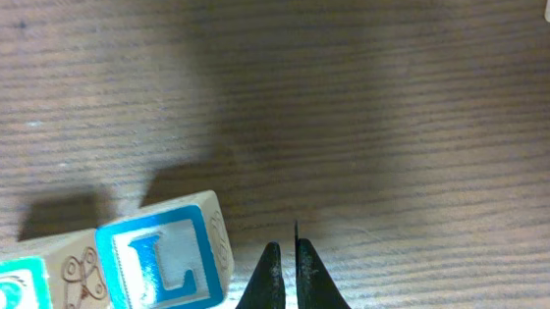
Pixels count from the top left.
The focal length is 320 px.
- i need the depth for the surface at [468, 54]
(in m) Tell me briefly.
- The distance between the lens and the surface at [468, 54] is 0.122m.
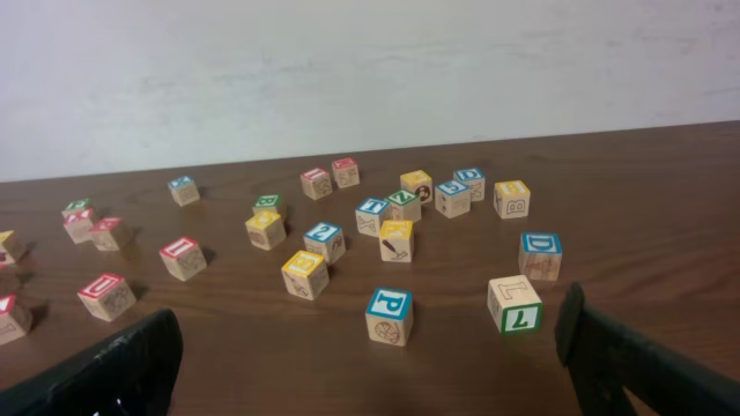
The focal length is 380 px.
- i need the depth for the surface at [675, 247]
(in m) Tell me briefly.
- The distance between the lens and the surface at [675, 247] is 0.343m.
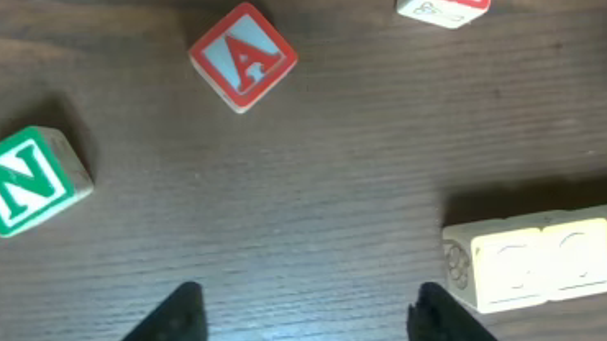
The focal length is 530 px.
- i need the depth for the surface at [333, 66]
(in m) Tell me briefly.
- The distance between the lens and the surface at [333, 66] is 0.230m.
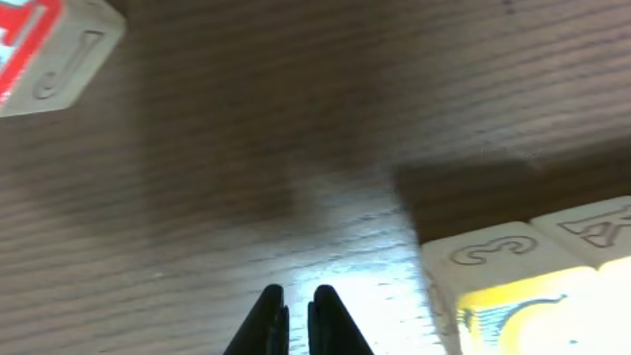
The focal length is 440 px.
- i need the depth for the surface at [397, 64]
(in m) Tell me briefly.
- The distance between the lens and the surface at [397, 64] is 0.113m.
